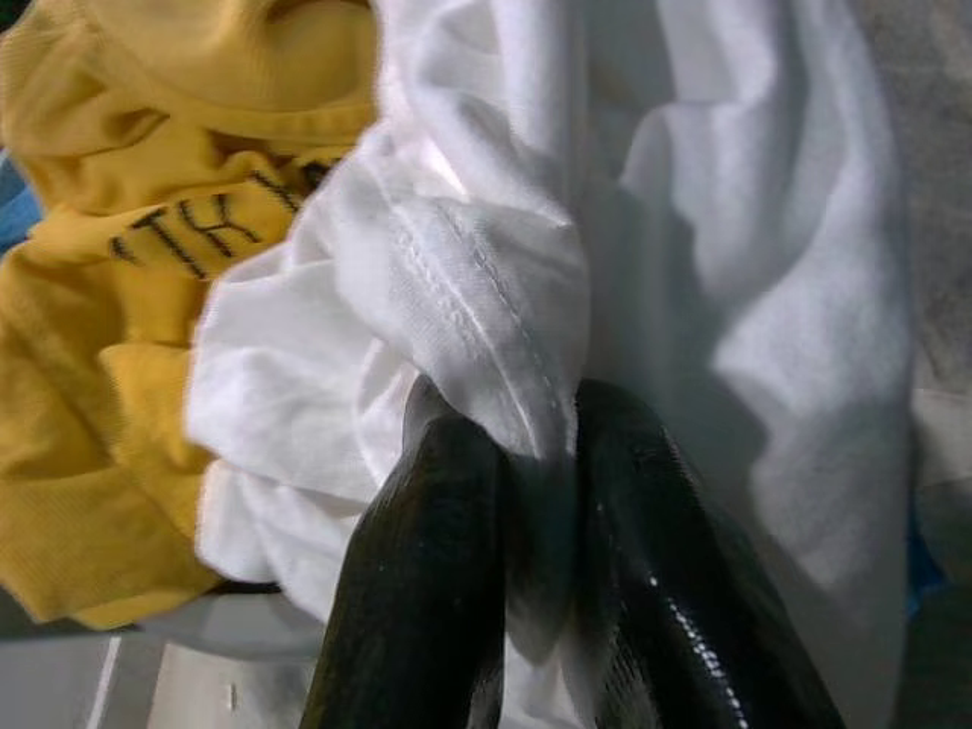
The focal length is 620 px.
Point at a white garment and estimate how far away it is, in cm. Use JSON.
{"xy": [684, 160], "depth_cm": 10.9}
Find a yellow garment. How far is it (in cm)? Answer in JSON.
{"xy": [173, 128], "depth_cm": 16.1}
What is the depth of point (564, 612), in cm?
7.5
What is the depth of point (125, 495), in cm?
16.6
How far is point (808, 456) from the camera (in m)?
0.095
